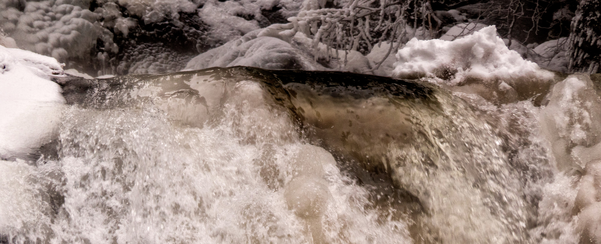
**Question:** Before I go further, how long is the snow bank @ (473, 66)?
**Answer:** Maybe 2.6 feet.

